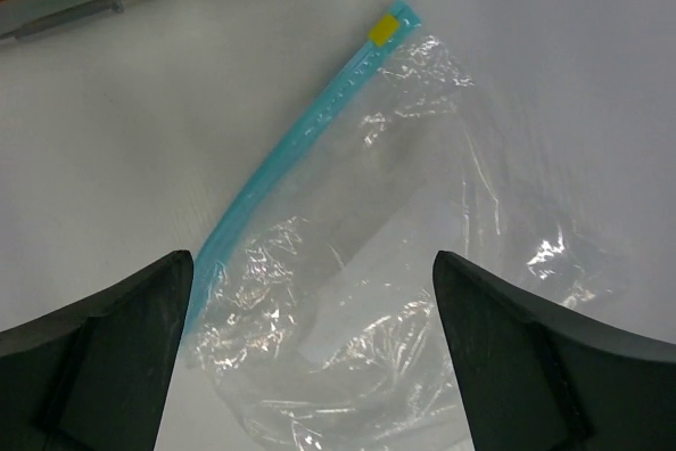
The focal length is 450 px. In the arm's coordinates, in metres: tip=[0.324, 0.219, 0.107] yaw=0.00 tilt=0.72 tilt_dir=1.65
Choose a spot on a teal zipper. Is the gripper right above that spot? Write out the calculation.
Teal zipper: pixel (371, 57)
Where the gripper would land: (326, 213)
Offset right in the image ≈ 0.024 m
Offset up in the image ≈ 0.080 m
Image right, in the arm's axes = (cos(yaw), sin(yaw)) = (cos(0.00), sin(0.00)) = (1.000, 0.000)
Image up, in the arm's axes = (-sin(yaw), cos(yaw)) = (0.000, 1.000)
Move = offset right · image right + offset up · image up = 0.024 · (1.000, 0.000) + 0.080 · (0.000, 1.000) = (0.024, 0.080) m
New position = tip + move = (0.324, 0.219) + (0.024, 0.080) = (0.348, 0.299) m
Distance to move = √(0.024² + 0.080²) = 0.084 m
Lined up (within 0.02 m)? 0.084 ≥ 0.02, so no
